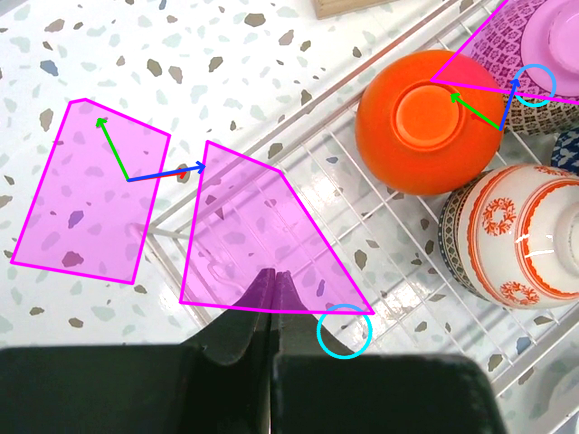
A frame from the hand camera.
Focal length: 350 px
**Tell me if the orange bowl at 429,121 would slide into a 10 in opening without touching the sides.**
Yep.

